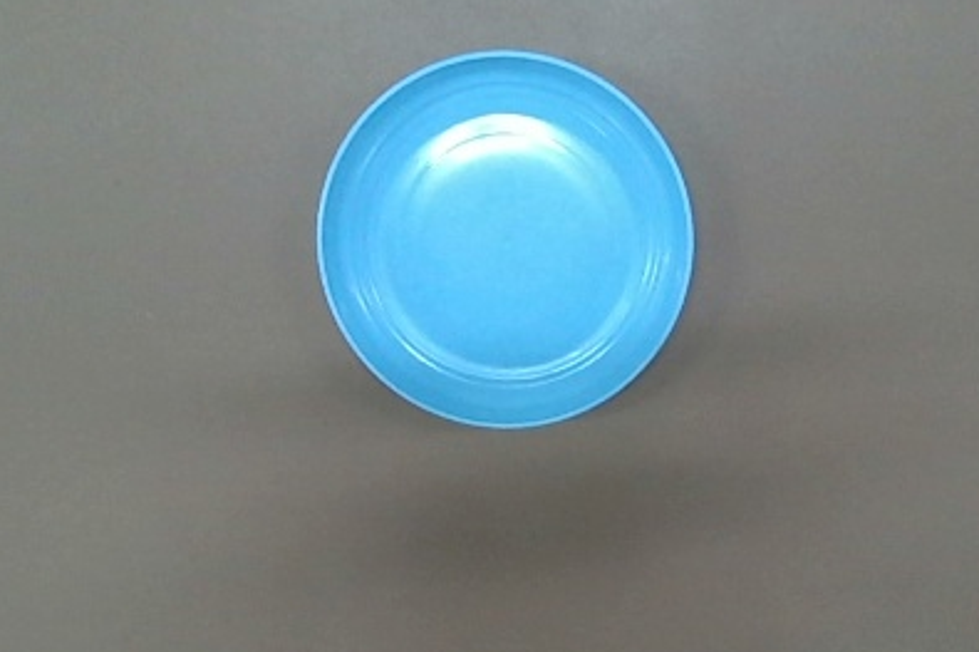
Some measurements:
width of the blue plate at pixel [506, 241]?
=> 196 millimeters.
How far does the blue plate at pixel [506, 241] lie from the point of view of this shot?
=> 520 millimeters.
